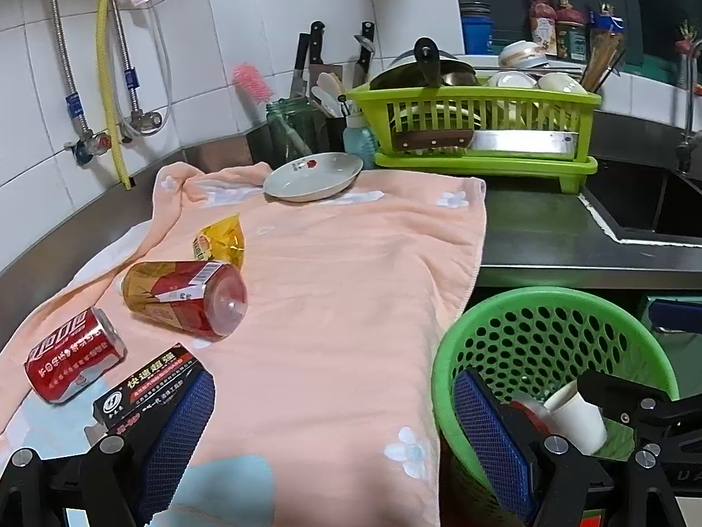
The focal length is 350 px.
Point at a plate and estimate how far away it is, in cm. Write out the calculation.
Pixel: (320, 176)
Opposite edges: (265, 189), (362, 166)
Size in pixels = sqrt((362 - 265)^2 + (189 - 166)^2) = 100 px
Real size: about 17.9 cm
Depth = focal length * real size / size in pixels = 350 * 17.9 / 100 = 62.6 cm
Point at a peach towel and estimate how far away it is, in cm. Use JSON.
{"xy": [358, 281], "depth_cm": 37.3}
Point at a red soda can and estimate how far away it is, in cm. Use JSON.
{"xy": [86, 346], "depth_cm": 27.6}
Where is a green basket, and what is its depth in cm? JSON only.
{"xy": [409, 109], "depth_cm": 48.9}
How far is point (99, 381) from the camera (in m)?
0.301
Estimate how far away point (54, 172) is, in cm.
41.4
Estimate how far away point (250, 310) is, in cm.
36.5
